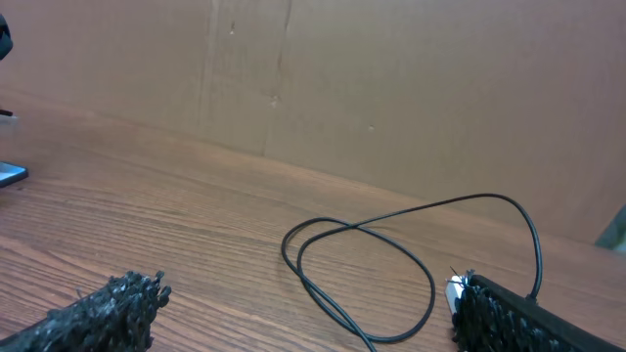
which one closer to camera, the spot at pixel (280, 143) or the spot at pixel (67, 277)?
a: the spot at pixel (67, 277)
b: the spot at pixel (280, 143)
a
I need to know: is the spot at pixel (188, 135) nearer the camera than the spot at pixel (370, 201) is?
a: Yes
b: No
b
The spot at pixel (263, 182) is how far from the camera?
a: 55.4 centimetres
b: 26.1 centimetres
a
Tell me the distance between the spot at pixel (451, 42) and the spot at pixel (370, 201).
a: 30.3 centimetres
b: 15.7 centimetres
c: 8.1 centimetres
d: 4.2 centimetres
a
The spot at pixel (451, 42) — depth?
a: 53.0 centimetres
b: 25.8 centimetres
a
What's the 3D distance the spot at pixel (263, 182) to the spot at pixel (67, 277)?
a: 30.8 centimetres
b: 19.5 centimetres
a
